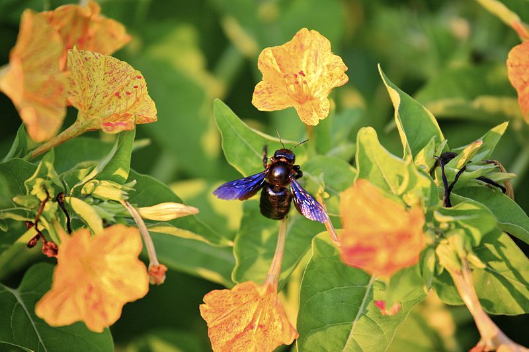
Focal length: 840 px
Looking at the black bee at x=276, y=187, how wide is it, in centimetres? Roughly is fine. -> Approximately 3 cm.
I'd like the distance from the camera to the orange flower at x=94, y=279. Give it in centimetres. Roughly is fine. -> Approximately 25 cm.
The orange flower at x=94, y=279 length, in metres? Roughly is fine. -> Approximately 0.04 m.
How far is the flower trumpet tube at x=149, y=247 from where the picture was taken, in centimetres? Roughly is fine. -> Approximately 26 cm.
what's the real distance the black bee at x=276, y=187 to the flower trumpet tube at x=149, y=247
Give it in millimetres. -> Approximately 48 mm.
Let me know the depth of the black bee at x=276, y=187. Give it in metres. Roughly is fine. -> Approximately 0.28 m.
